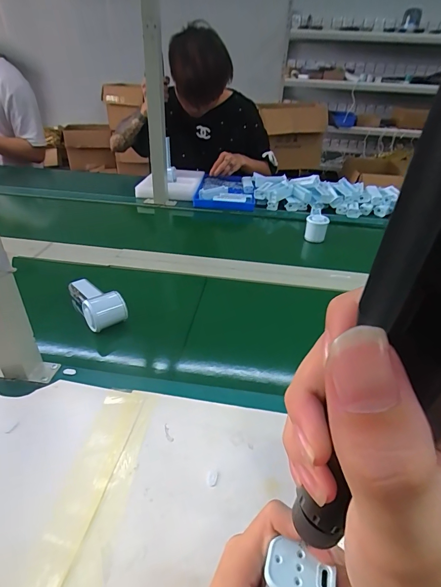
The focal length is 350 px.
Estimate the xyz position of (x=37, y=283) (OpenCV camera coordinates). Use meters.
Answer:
(-0.376, -0.021, 0.716)

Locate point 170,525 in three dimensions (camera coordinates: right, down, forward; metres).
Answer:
(-0.051, 0.236, 0.355)

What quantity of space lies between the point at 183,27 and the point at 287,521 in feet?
3.831

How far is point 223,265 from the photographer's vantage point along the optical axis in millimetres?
772

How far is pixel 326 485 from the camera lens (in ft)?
0.402

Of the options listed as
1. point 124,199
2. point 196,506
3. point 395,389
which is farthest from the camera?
point 124,199

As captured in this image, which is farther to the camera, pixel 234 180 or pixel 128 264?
pixel 234 180

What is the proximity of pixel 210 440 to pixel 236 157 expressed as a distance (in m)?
0.983

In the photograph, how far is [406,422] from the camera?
0.234ft

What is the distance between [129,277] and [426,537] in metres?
0.676

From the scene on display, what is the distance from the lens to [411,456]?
0.229ft

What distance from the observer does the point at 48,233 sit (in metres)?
1.141

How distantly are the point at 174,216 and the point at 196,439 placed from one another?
2.618 feet

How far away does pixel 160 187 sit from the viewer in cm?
112.2

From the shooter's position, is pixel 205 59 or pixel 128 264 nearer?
pixel 128 264

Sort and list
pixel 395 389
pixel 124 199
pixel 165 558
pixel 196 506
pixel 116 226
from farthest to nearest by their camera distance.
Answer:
1. pixel 116 226
2. pixel 124 199
3. pixel 196 506
4. pixel 165 558
5. pixel 395 389

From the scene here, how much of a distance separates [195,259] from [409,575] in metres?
0.735

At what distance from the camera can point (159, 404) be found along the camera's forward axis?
46.6cm

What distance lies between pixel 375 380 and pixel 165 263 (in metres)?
0.727

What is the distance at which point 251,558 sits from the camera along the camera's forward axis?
219 millimetres

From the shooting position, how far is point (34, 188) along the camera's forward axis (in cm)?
104.1

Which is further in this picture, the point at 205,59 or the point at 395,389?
the point at 205,59

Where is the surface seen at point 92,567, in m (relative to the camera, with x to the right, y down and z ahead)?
(-0.118, 0.255, 0.323)
